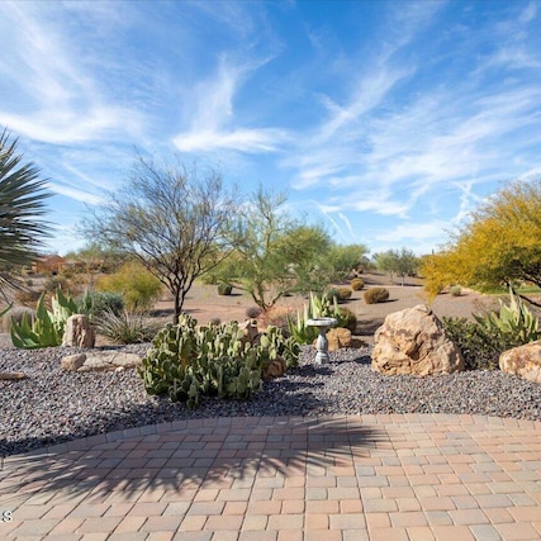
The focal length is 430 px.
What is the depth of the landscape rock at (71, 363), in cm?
673.8
